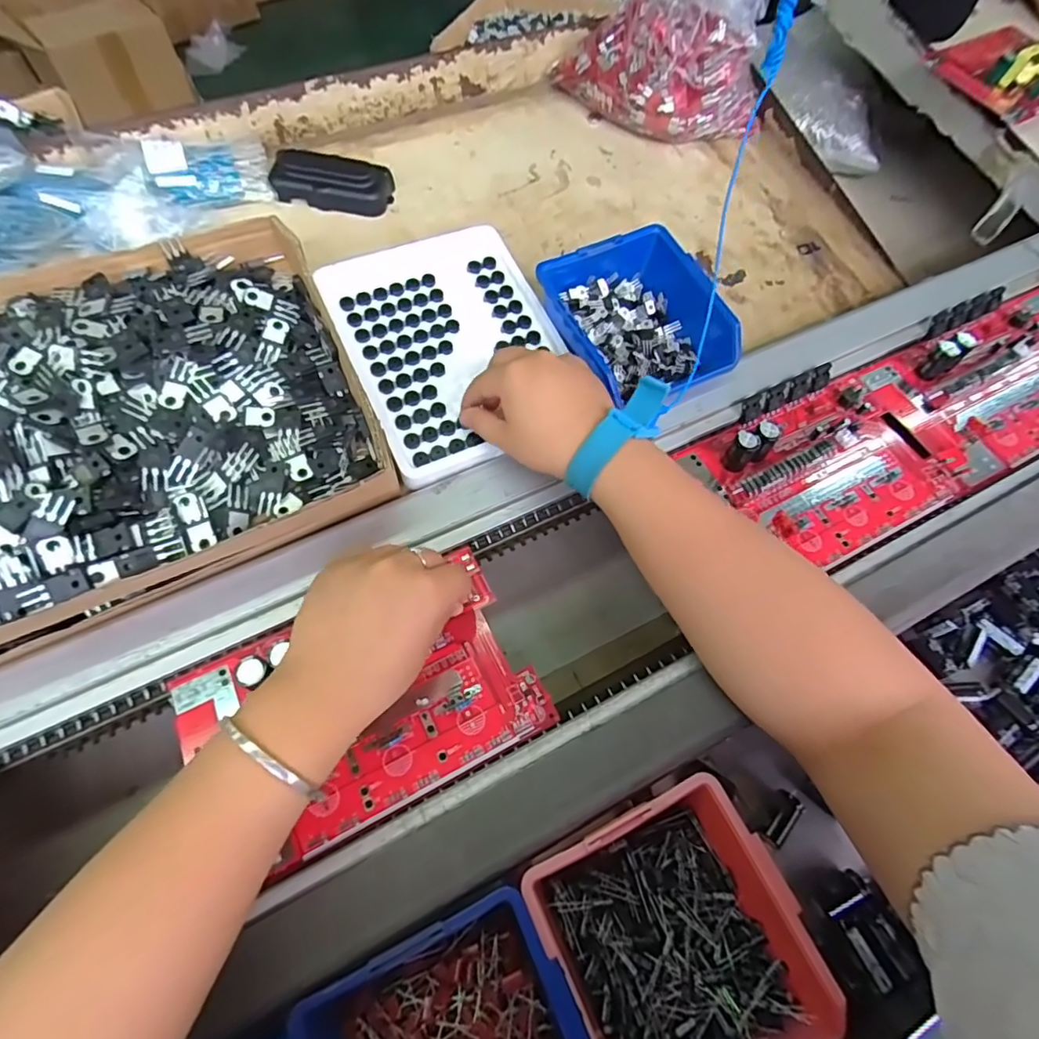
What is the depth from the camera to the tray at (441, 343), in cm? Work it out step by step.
Opposite edges: (401, 244), (496, 456)
Real size across the line of sight ≈ 18.0 cm
Size in the image = √((496 - 401)² + (456 - 244)²) = 232 px
Focal length ≈ 560 px
Distance from the camera = focal length × real size / size in the image = 560 × 18.0 / 232 = 43.4 cm
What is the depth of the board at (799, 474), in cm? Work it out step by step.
Opposite edges: (675, 453), (957, 493)
Real size across the line of sight ≈ 20.7 cm
Size in the image = √((957 - 675)² + (493 - 453)²) = 285 px
Distance from the camera = focal length × real size / size in the image = 560 × 20.7 / 285 = 40.7 cm
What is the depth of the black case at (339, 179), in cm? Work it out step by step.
Opposite edges: (268, 173), (393, 195)
Real size across the line of sight ≈ 11.4 cm
Size in the image = √((393 - 268)² + (195 - 173)²) = 127 px
Distance from the camera = focal length × real size / size in the image = 560 × 11.4 / 127 = 50.3 cm
